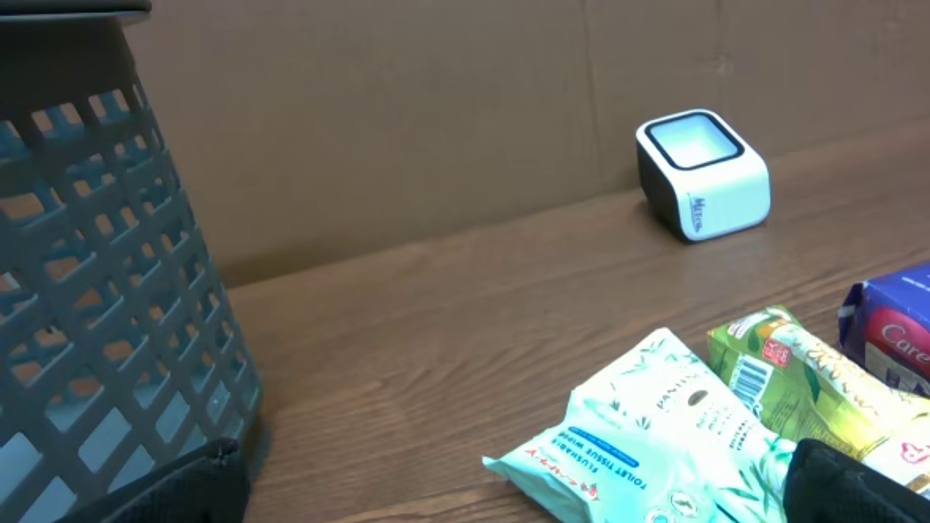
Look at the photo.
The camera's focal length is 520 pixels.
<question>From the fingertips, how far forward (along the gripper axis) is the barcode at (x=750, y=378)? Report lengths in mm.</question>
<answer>166 millimetres.</answer>
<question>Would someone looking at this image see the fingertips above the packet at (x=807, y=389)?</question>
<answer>No.</answer>
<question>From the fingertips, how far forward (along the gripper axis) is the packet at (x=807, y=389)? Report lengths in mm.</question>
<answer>137 millimetres.</answer>
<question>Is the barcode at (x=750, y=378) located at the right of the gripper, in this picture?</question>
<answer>Yes.</answer>
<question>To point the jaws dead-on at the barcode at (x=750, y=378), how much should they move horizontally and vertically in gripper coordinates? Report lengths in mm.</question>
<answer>Right: 138 millimetres / down: 102 millimetres.</answer>
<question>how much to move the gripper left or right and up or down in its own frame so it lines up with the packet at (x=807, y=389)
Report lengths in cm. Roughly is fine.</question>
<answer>Right: 15 centimetres / down: 9 centimetres.</answer>
